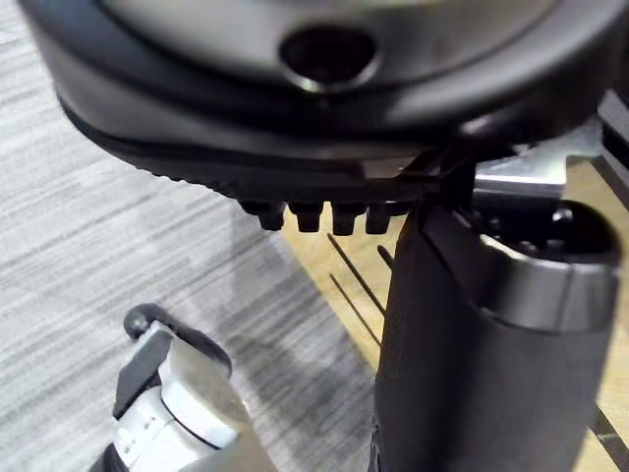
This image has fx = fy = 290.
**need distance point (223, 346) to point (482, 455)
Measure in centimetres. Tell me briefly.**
Close to 57.1 centimeters.

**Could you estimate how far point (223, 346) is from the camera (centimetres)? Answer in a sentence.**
The depth is 55.4 centimeters.

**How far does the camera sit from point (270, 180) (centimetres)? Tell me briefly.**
Roughly 6.5 centimeters from the viewpoint.

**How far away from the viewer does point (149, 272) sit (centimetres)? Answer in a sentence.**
Point (149, 272) sits about 54.3 centimeters away.

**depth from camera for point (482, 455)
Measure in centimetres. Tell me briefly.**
4.7 centimeters from the camera.

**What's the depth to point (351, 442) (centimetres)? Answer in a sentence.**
It's 58.4 centimeters away.

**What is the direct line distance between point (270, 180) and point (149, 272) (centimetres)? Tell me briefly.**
Just about 57.6 centimeters.

